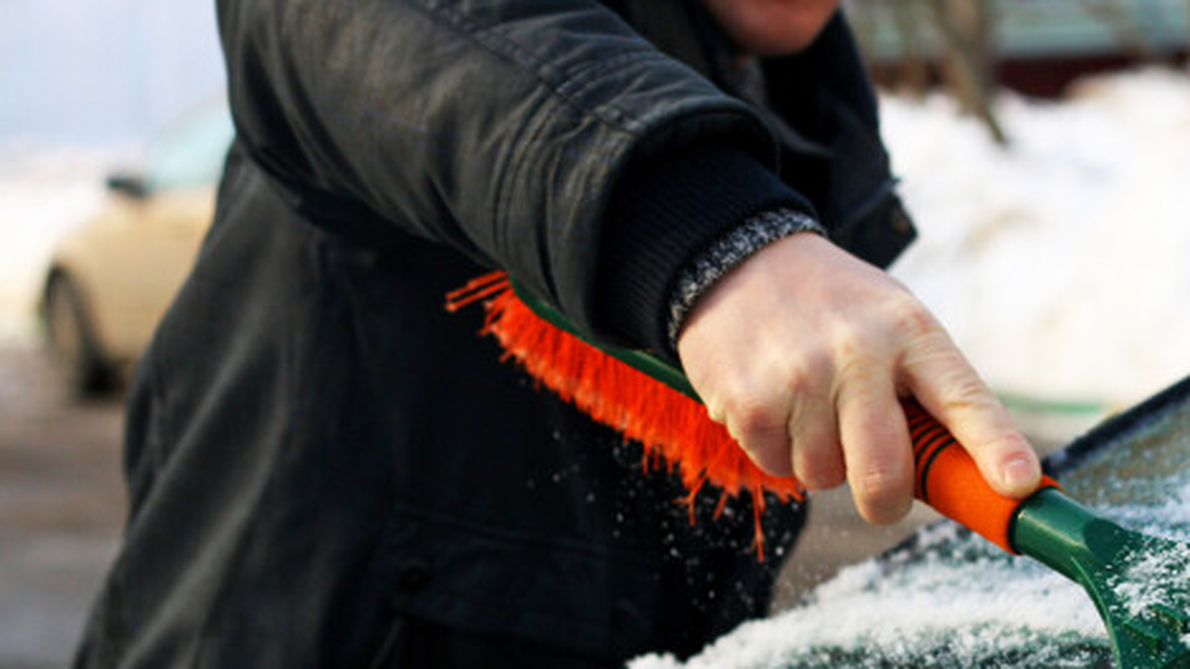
What's the depth to the orange brush bristles? No need to be exact.
1.5 m.
The snow brush is how far from the camera? No need to be exact.
1.3 m.
